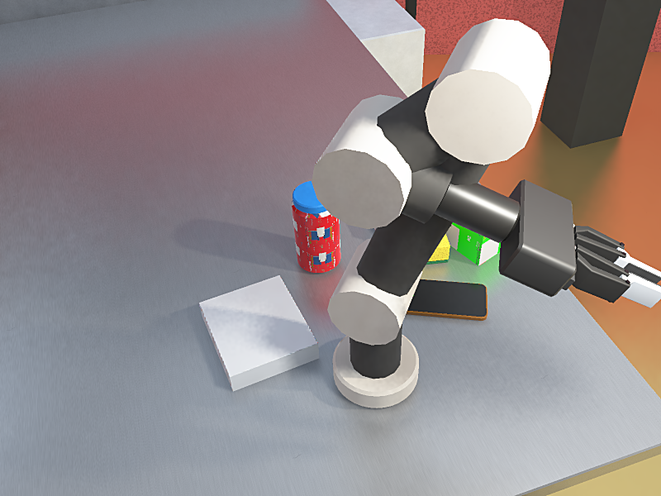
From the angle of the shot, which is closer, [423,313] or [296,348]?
[296,348]

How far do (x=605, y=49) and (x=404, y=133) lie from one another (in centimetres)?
217.2

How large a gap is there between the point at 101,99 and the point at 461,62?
118.1 cm

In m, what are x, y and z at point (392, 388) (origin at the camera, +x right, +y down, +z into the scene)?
(0.082, 0.183, 0.861)

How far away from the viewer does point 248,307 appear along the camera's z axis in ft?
3.208

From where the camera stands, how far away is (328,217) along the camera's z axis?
0.993 metres

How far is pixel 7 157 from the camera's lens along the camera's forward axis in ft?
4.459

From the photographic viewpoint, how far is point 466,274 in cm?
105.7

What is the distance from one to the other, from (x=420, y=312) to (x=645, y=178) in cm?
193.8

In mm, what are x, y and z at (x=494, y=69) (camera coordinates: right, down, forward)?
(129, -141, 518)

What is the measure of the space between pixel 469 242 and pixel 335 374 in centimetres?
32.8

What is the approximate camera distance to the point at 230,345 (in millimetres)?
926

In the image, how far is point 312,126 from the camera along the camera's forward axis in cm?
139.5

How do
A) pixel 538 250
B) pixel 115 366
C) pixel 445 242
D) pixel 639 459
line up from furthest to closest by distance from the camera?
1. pixel 445 242
2. pixel 115 366
3. pixel 639 459
4. pixel 538 250

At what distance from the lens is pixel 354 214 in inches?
24.60

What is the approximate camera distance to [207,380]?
92.5 cm

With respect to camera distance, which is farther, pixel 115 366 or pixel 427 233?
pixel 115 366
